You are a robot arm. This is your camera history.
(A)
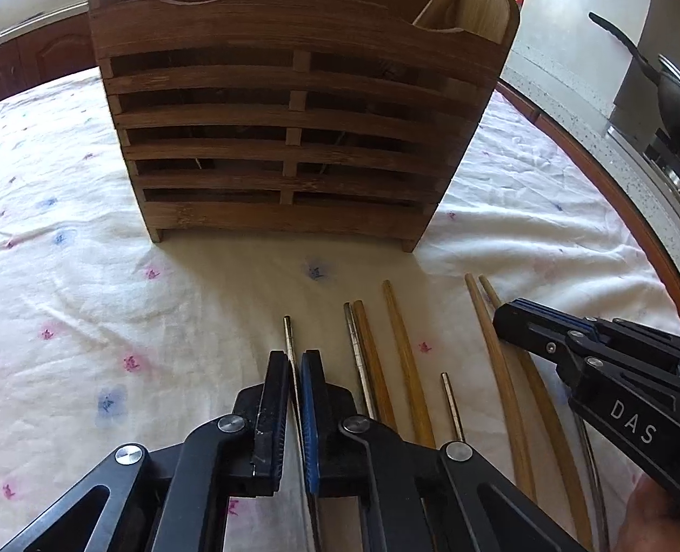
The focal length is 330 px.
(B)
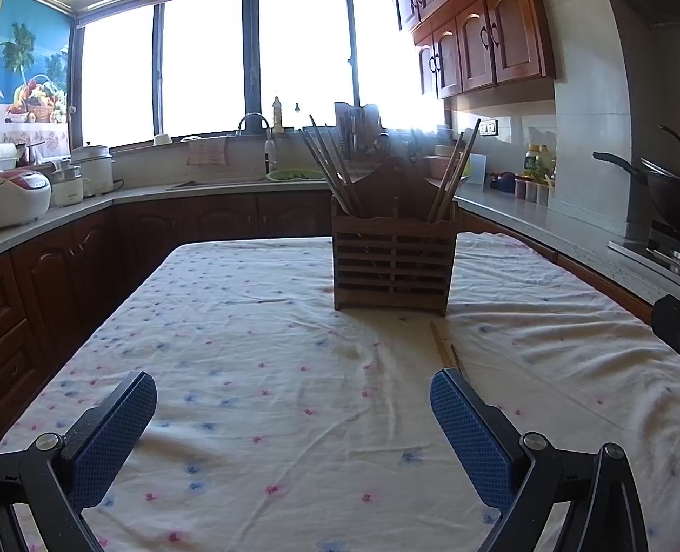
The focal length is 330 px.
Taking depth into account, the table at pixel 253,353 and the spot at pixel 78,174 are 61.8 in apart.
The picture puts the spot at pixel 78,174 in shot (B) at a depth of 47.0 in.
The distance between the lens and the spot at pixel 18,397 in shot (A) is 3.2 in.
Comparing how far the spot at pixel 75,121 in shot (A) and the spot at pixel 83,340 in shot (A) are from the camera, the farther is the spot at pixel 75,121 in shot (A).
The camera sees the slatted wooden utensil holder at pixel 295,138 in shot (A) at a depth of 4.6 in.
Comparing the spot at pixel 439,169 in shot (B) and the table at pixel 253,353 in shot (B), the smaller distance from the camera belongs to the table at pixel 253,353 in shot (B).
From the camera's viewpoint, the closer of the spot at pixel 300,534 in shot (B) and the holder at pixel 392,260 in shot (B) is the spot at pixel 300,534 in shot (B).
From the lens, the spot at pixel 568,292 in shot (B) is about 18.0 in away.
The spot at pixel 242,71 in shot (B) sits 70.3 in from the camera.
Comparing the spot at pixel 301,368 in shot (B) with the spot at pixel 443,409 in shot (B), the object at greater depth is the spot at pixel 301,368 in shot (B).
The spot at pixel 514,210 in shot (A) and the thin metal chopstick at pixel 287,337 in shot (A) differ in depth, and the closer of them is the thin metal chopstick at pixel 287,337 in shot (A).
